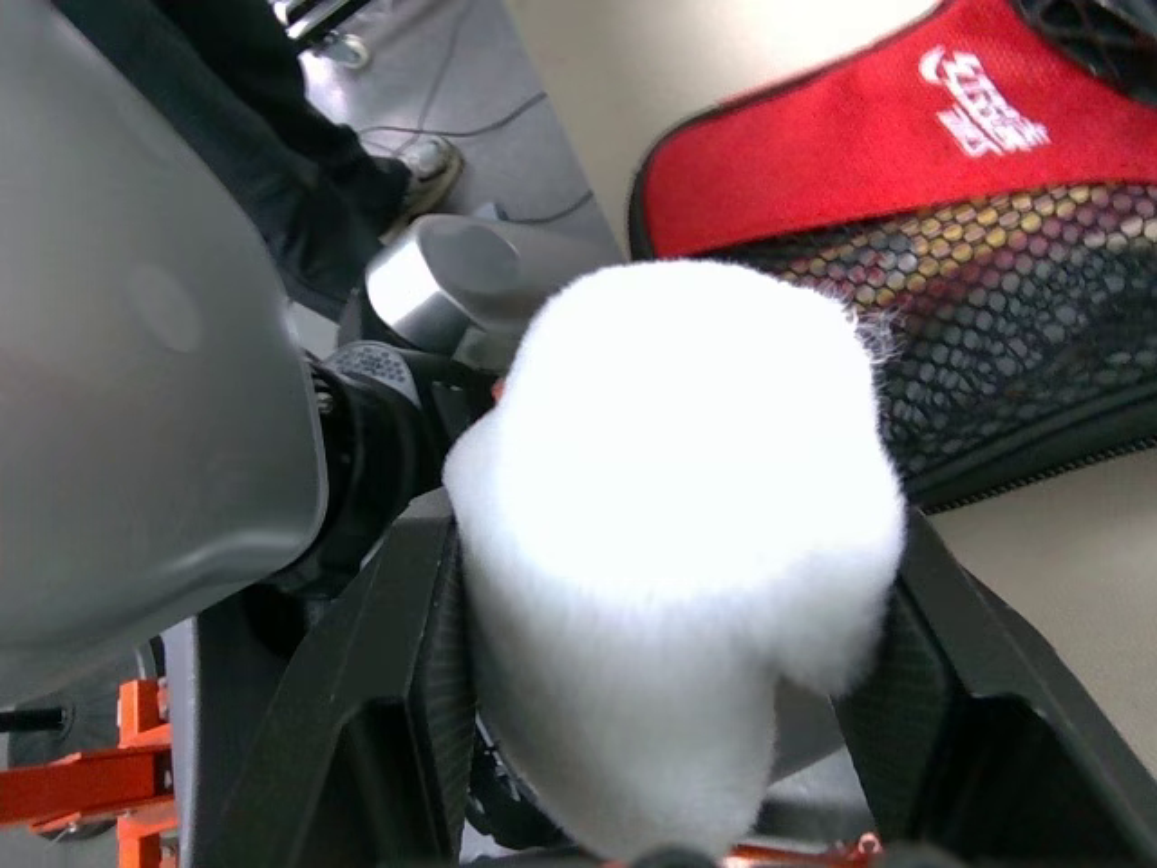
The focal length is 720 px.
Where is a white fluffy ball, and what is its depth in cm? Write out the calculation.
Position in the image: (689, 523)
Endpoints: (467, 594), (906, 523)
Size in pixels = √((906 - 467)² + (594 - 523)²) = 445 px
True size ≈ 4.6 cm
Distance = focal length · true size / size in pixels = 720 · 4.6 / 445 = 7.4 cm
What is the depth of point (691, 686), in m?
0.068
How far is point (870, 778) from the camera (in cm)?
7.5
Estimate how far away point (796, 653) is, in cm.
6.9
